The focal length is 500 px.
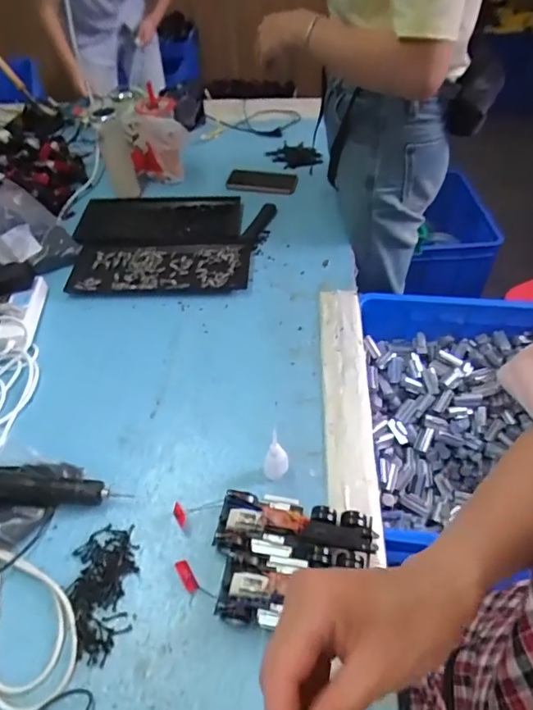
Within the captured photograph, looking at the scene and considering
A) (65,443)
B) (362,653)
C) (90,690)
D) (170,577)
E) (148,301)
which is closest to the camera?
(362,653)

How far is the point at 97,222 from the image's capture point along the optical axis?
1.062 metres

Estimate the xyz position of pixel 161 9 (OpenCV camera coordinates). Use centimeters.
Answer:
(-34.8, -114.2, 166.0)

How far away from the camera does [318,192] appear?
3.646 feet

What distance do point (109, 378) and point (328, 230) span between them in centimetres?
52.5

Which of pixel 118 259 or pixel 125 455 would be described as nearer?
pixel 125 455

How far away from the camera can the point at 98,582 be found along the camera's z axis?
60.8 cm

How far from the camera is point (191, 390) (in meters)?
0.787

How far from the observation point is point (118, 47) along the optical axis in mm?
1836

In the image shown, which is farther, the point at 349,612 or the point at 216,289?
the point at 216,289

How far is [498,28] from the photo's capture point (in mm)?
2273

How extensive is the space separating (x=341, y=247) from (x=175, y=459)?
0.555 metres

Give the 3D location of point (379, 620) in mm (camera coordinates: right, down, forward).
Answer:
(53, 125, 236)

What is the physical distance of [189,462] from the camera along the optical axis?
71.2 centimetres

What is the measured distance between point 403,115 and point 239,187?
1.439 feet

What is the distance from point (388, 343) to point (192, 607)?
2.000 feet

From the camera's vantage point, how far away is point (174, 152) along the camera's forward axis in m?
1.137

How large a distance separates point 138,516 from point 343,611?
18.95 inches

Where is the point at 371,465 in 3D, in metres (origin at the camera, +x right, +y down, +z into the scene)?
(0.147, 0.154, 0.702)

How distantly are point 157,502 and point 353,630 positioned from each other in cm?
48.4

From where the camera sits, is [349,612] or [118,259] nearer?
[349,612]

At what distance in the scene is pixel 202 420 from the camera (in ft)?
2.463

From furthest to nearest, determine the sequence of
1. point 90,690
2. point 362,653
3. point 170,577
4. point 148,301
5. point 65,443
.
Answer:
point 148,301, point 65,443, point 170,577, point 90,690, point 362,653
